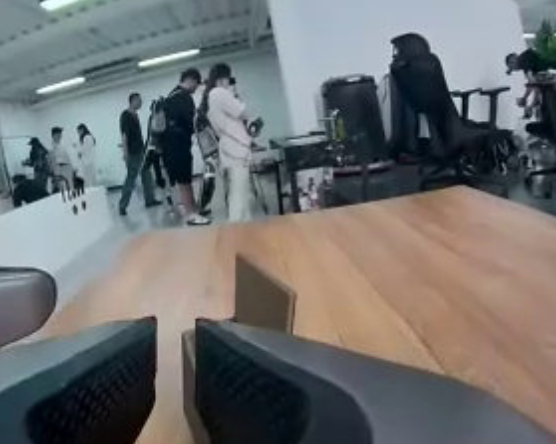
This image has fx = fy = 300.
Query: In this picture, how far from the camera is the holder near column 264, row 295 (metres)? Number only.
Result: 0.229
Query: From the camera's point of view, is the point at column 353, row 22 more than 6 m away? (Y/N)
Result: N
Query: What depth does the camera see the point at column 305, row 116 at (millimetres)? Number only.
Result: 2845
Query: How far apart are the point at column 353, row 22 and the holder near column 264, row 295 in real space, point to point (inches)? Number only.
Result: 144.6
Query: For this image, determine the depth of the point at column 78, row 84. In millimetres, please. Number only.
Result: 3635
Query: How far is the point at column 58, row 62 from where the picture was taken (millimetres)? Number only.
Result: 3442
